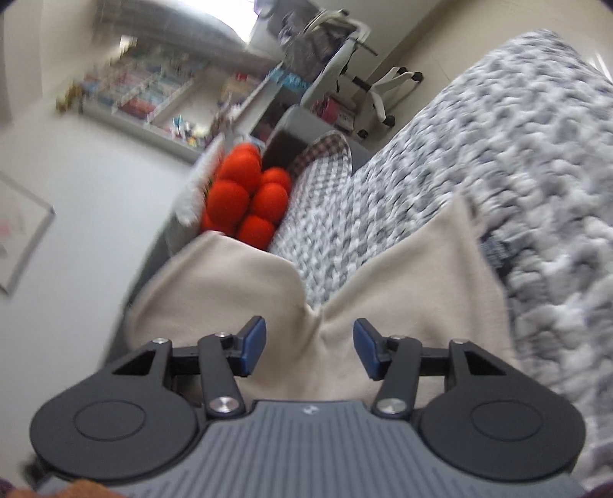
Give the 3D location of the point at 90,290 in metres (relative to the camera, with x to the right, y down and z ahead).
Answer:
(-0.981, 0.162, 1.000)

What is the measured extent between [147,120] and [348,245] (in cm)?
168.4

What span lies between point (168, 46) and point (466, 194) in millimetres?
2538

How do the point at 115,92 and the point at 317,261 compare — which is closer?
the point at 317,261

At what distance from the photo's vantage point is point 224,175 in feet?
2.627

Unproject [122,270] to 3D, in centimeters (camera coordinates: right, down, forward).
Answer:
(-86.4, 7.3, 112.5)

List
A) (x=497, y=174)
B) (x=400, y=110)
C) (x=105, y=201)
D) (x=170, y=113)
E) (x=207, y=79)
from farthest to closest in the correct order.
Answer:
(x=207, y=79) → (x=170, y=113) → (x=400, y=110) → (x=105, y=201) → (x=497, y=174)

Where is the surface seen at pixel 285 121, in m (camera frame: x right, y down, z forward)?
(-0.074, -0.430, 0.850)

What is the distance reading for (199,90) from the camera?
1900mm

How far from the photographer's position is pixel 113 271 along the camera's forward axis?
1.098m

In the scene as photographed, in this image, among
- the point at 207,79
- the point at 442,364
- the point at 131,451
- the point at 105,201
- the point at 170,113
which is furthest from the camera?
the point at 207,79

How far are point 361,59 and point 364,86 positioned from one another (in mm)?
562

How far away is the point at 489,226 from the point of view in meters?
0.166

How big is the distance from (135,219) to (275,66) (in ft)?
5.034

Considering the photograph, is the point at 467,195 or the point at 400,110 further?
the point at 400,110

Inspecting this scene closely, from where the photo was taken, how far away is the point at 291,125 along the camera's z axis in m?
0.852

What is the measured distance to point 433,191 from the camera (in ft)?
0.789

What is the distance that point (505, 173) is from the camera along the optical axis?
166mm

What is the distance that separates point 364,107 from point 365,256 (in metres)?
1.921

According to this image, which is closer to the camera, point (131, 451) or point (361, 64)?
point (131, 451)

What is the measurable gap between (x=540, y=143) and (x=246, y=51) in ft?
7.465

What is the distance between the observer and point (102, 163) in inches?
49.50

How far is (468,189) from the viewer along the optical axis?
7.74 inches
